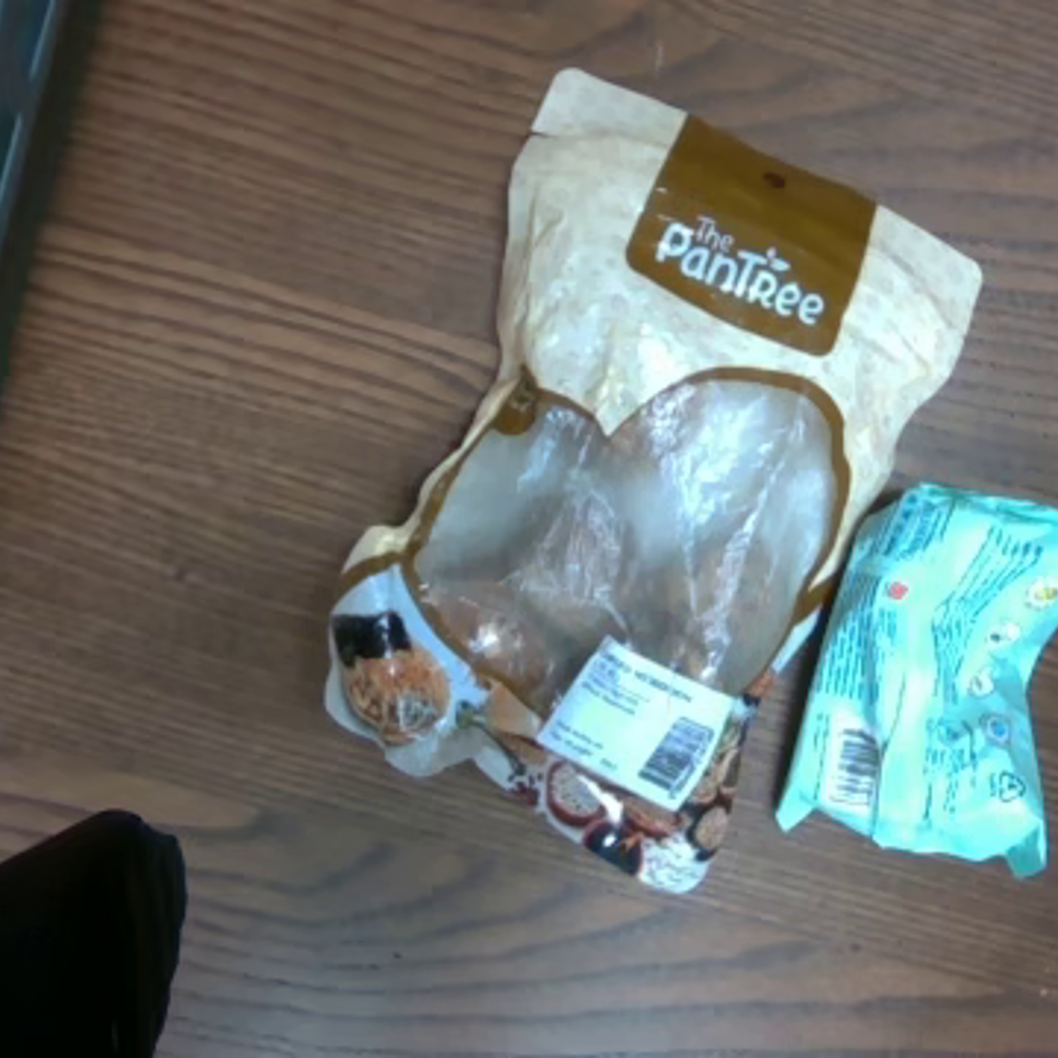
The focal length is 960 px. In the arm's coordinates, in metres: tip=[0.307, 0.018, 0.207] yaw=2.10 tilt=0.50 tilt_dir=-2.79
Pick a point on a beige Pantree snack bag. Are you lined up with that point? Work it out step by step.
Beige Pantree snack bag: pixel (571, 618)
Going straight down, the gripper lands at: (559, 670)
Error right in the picture: about 0.004 m
Error up in the picture: about 0.015 m
Picture right, in the arm's axes = (cos(yaw), sin(yaw)) = (cos(2.10), sin(2.10)) = (-0.505, 0.863)
Picture up, in the arm's axes = (-sin(yaw), cos(yaw)) = (-0.863, -0.505)
Move = error right * picture right + error up * picture up = 0.004 * (-0.505, 0.863) + 0.015 * (-0.863, -0.505) = (-0.015, -0.004) m
Goal = tip + move = (0.307, 0.018) + (-0.015, -0.004) = (0.292, 0.014) m
Length of the move = sqrt((-0.015)^2 + (-0.004)^2) = 0.016 m
Lined up (within 0.02 m)? 0.016 < 0.02, so yes
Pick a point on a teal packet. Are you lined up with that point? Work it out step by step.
Teal packet: pixel (977, 568)
Going straight down, the gripper lands at: (559, 670)
Error right in the picture: about 0.124 m
Error up in the picture: about 0.030 m
Picture right, in the arm's axes = (cos(yaw), sin(yaw)) = (cos(2.10), sin(2.10)) = (-0.505, 0.863)
Picture up, in the arm's axes = (-sin(yaw), cos(yaw)) = (-0.863, -0.505)
Move = error right * picture right + error up * picture up = 0.124 * (-0.505, 0.863) + 0.030 * (-0.863, -0.505) = (-0.089, 0.092) m
Goal = tip + move = (0.307, 0.018) + (-0.089, 0.092) = (0.218, 0.110) m
Length of the move = sqrt((-0.089)^2 + 0.092^2) = 0.128 m
Lined up (within 0.02 m)? 0.128 >= 0.02, so no
